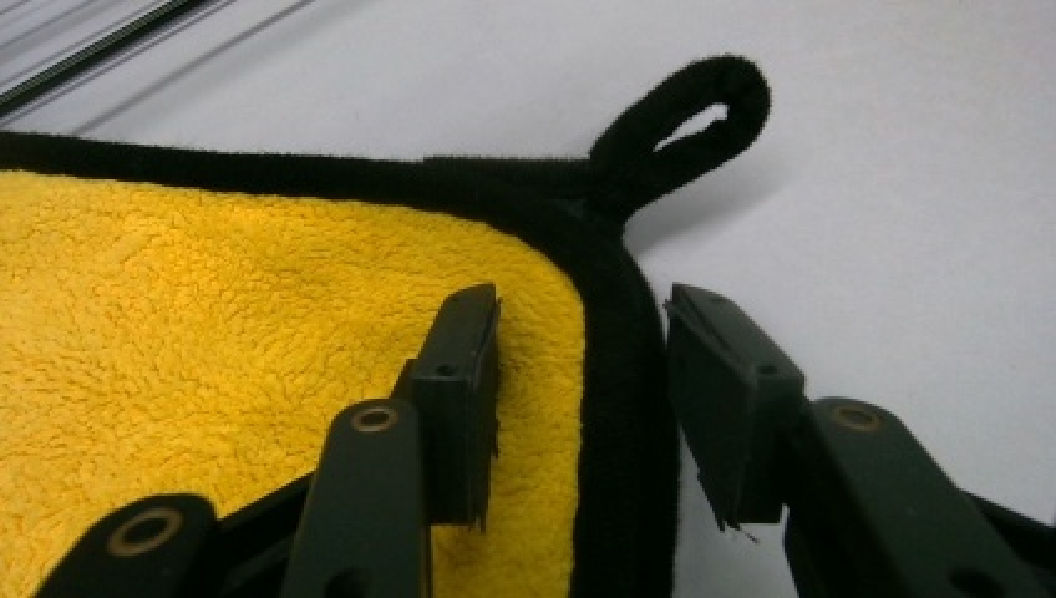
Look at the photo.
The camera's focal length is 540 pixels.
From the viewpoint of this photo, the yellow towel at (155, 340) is 11 centimeters away.
